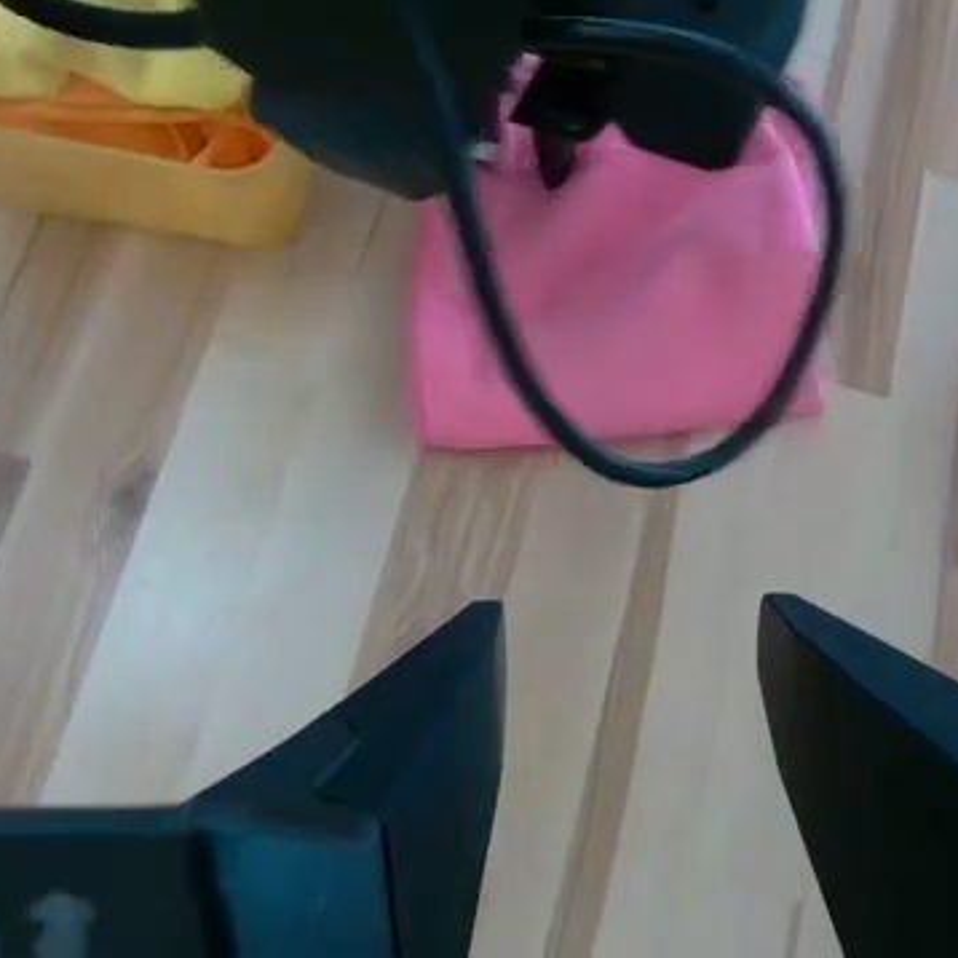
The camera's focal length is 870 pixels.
Left/right direction to push the orange towel located at (129, 116) to the pink towel located at (622, 290): right.
Vertical direction in the photo, the pink towel located at (622, 290) to the orange towel located at (129, 116): up.
